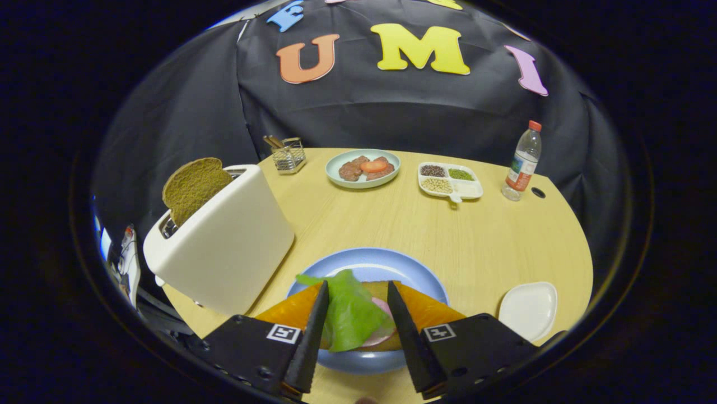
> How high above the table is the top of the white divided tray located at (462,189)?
1.7 centimetres
